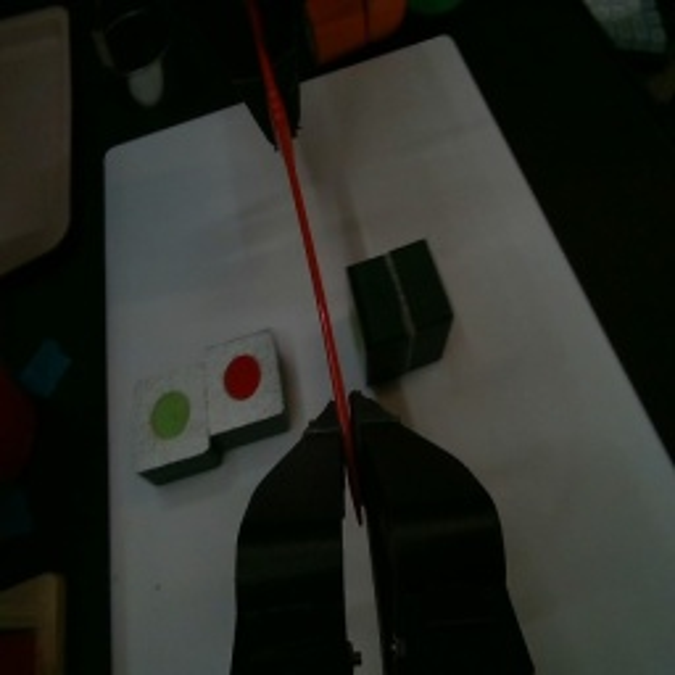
Looking through the camera, the dark green sushi block at (402,299) is about 0.196 m away.
The range from the camera to the spot at pixel (246,267) is 0.253 m.
The range from the camera to the white cutting board at (528,238) is 0.244 m.
The segment joining the spot at pixel (254,188) and the white cutting board at (528,238) has a length of 0.179 m.
The distance separating the spot at pixel (286,317) and the dark green sushi block at (402,299) is roughly 0.074 m.
